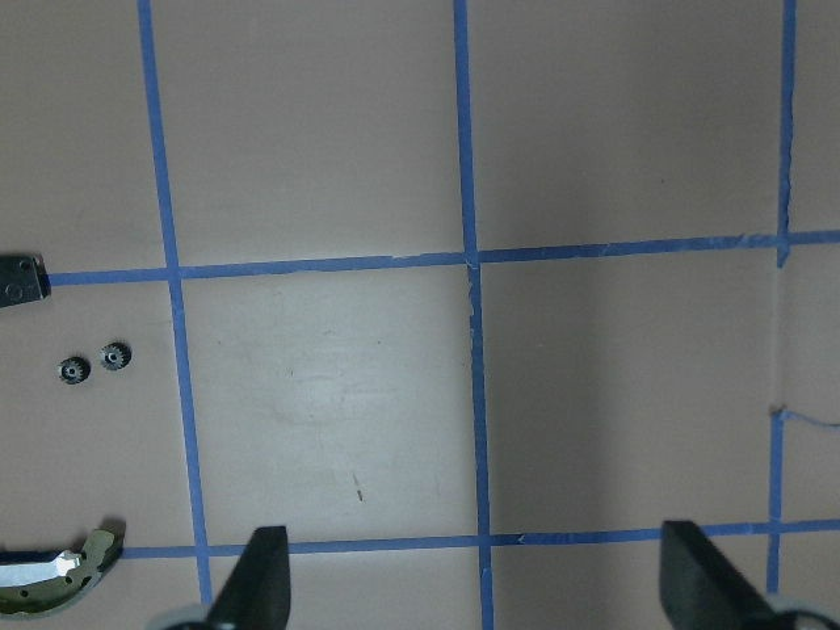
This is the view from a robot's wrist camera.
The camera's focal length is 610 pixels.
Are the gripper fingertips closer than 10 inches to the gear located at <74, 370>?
No.
